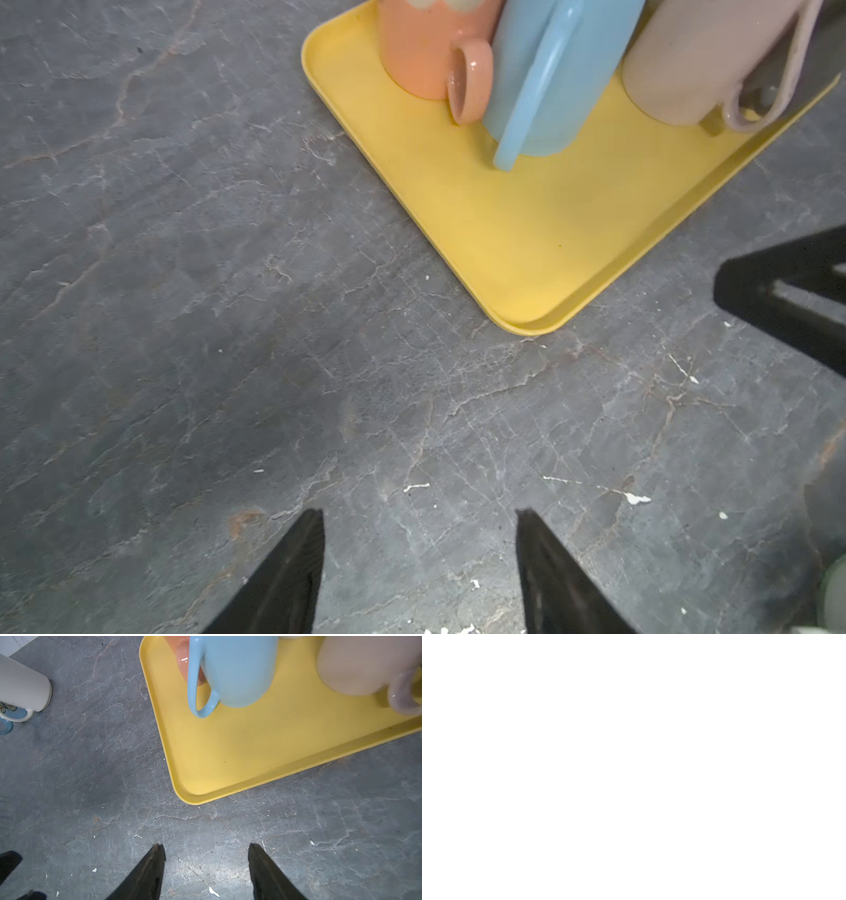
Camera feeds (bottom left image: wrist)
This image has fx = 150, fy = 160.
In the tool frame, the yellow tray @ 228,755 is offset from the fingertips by 3.1 cm to the right, 1.4 cm up and 11.7 cm forward.
